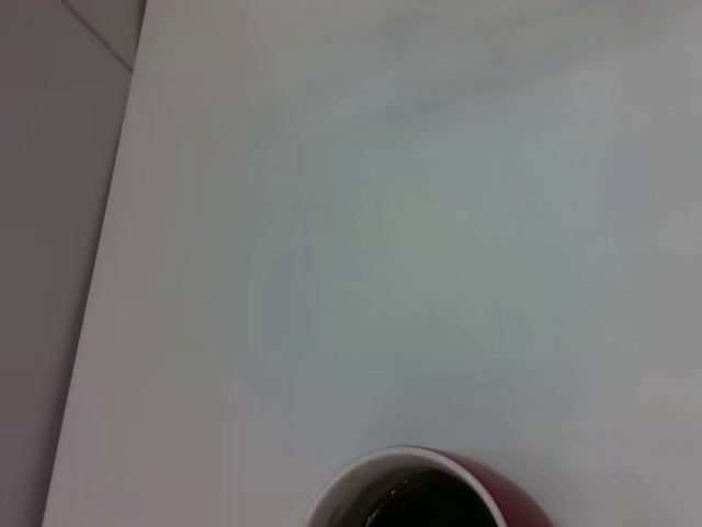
Question: Order the spot at (187, 349) and the spot at (434, 281) by distance to the camera: which is closest?
Answer: spot at (434, 281)

Question: Order the spot at (423, 35) and the spot at (479, 262) by distance to the camera: which is closest?
Answer: spot at (479, 262)

Question: How far does the spot at (140, 467) sit from the spot at (688, 67)? Report lengths in centimetres. Number only.
Answer: 36.9

Question: Give me the range from the camera to the spot at (140, 467). Report lengths in centimetres. Number only.
Answer: 38.7

Question: Estimate the camera's range to the spot at (246, 399). Report lengths in centimetres. Number only.
Answer: 37.6

Question: Range to the spot at (688, 67)? Report lengths in centimetres. Number only.
Answer: 35.0

